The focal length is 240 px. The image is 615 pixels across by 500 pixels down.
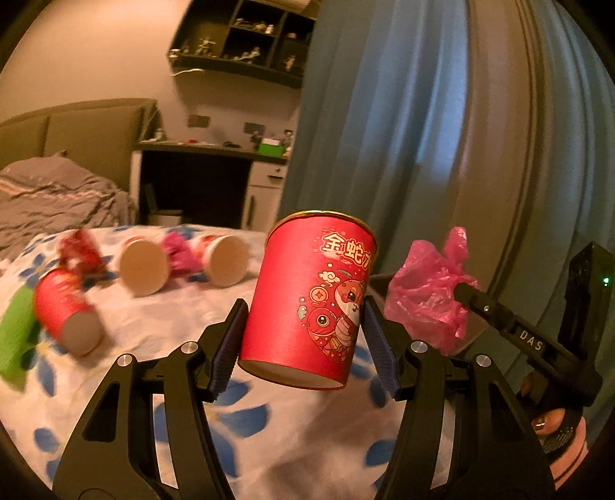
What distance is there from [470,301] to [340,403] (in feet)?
0.514

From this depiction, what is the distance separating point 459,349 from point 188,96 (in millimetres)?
2004

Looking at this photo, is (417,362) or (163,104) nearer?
(417,362)

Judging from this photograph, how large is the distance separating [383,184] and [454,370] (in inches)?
29.38

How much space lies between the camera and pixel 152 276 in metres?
0.248

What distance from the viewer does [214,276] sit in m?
0.294

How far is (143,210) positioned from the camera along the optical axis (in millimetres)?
1189

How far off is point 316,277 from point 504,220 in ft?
1.802

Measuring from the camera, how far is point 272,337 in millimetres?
87

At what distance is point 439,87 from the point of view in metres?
0.546

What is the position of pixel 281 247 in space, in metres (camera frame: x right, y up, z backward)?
(-0.011, -0.001, -0.109)

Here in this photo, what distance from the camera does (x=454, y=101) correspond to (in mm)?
505

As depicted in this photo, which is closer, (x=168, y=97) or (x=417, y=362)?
(x=417, y=362)

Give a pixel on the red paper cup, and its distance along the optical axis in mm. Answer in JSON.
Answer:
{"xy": [311, 300], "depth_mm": 92}

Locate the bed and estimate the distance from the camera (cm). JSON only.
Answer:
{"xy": [292, 435], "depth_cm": 15.2}

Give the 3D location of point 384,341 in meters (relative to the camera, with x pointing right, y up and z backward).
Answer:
(0.029, -0.035, -0.077)

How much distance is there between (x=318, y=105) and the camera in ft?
3.572

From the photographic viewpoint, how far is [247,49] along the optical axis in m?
1.208

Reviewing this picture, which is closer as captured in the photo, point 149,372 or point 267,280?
point 149,372
